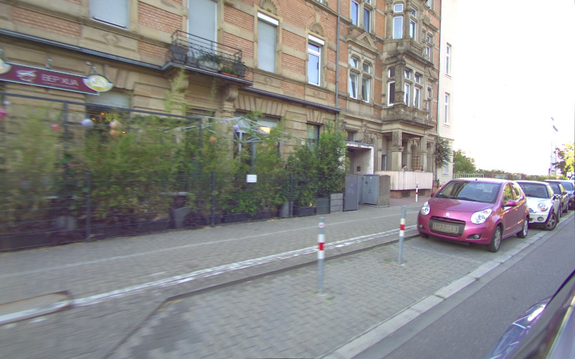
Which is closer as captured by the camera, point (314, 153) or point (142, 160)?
point (142, 160)

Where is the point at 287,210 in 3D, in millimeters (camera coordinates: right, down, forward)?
(97, 968, 8801)

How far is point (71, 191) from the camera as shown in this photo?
5.41 m

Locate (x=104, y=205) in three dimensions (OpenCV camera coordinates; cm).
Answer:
(-347, 55, 577)

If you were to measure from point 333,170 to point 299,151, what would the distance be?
1.41 meters

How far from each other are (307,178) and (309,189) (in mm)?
329

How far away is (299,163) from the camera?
9178mm

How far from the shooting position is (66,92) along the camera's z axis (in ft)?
25.7

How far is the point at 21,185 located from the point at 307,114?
412 inches

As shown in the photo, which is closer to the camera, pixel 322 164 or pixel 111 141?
pixel 111 141

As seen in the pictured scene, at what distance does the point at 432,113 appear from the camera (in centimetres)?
2147

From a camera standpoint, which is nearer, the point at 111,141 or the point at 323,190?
the point at 111,141

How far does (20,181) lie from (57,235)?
3.83 ft

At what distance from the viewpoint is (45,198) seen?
16.9ft

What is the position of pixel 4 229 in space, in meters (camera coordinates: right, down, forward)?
(-4.76, 0.88, 5.08)

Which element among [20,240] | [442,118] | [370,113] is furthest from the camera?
[442,118]

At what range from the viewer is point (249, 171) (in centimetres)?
904

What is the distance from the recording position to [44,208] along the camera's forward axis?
5210mm

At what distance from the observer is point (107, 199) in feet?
19.1

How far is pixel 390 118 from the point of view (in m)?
16.7

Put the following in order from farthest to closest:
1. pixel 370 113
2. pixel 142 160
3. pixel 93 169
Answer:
pixel 370 113 > pixel 142 160 > pixel 93 169

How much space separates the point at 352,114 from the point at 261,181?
8.88m

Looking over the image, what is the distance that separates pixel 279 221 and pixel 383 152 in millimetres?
12329
